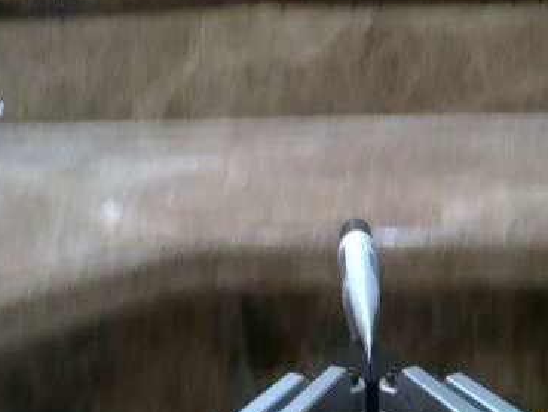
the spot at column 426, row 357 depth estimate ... 441 millimeters
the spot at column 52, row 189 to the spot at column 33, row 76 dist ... 356 millimeters
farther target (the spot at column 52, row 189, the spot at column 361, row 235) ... the spot at column 52, row 189
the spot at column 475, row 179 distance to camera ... 485 millimeters
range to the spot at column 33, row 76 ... 835 millimeters
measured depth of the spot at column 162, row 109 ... 807 millimeters
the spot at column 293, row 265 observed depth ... 309 millimeters
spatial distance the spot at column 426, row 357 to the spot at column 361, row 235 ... 236 millimeters
